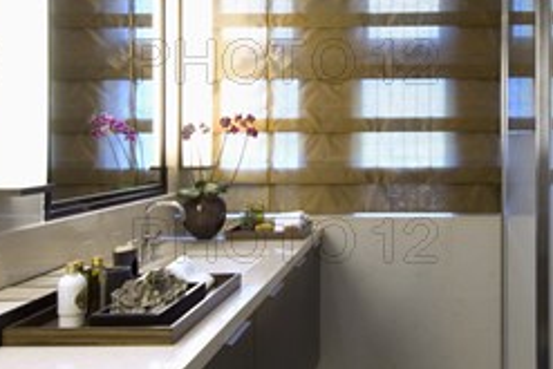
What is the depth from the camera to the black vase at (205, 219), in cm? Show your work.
Edges: (204, 193), (204, 240)
Real size parallel to the image plane ≈ 19.8 cm
Apparent size = 240 − 193 = 47 px
Focal length ≈ 700 px
Distance = focal length × real size ÷ apparent size = 700 × 19.8 ÷ 47 = 294.9 cm
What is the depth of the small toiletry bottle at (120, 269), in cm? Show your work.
Edges: (133, 241), (107, 304)
Real size parallel to the image plane ≈ 18.6 cm
Apparent size = √((133 − 107)² + (304 − 241)²) = 68 px
Distance = focal length × real size ÷ apparent size = 700 × 18.6 ÷ 68 = 191.5 cm
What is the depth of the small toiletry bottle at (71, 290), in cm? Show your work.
Edges: (71, 263), (71, 328)
Real size parallel to the image plane ≈ 15.3 cm
Apparent size = 328 − 263 = 65 px
Distance = focal length × real size ÷ apparent size = 700 × 15.3 ÷ 65 = 164.8 cm
